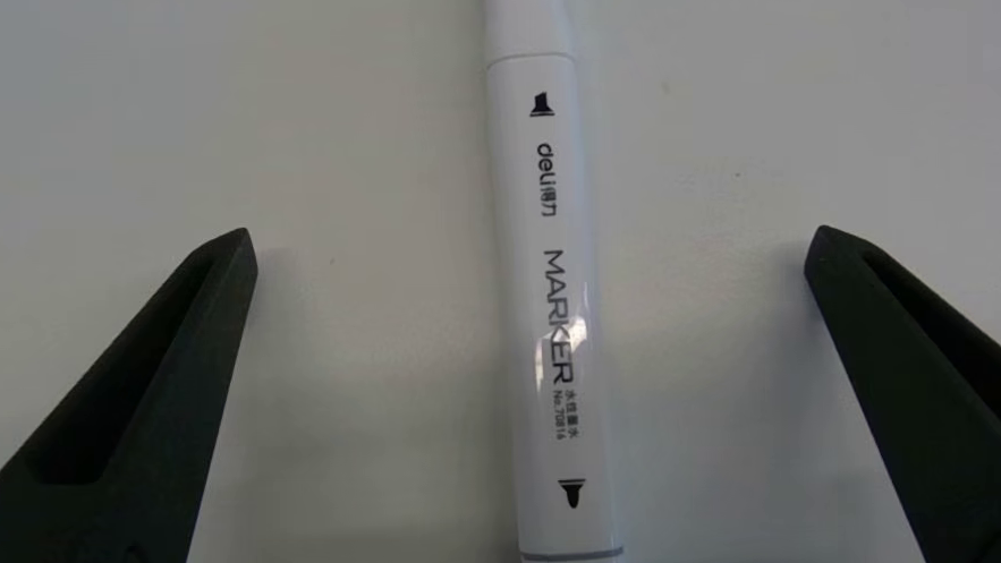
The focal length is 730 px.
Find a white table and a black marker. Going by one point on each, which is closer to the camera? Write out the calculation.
White table: at (34, 70), depth ~ 15.4 cm
Black marker: at (553, 320), depth ~ 12.2 cm
Comparison: 12.2 < 15.4
Closer: black marker
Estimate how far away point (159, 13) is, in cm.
15.6
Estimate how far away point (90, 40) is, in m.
0.155
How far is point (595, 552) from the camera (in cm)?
11.3
